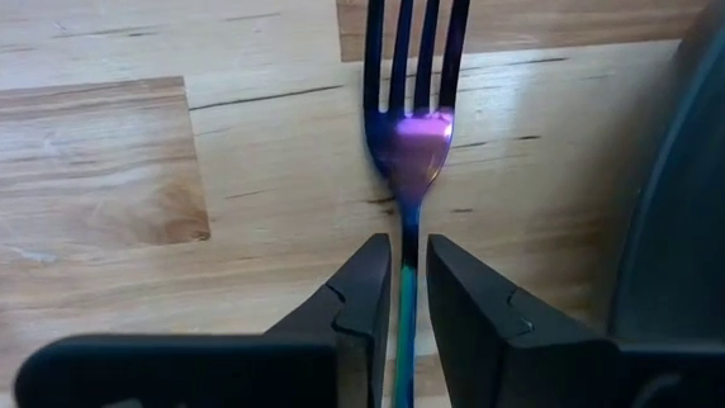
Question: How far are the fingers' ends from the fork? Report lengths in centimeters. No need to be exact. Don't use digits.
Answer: three centimetres

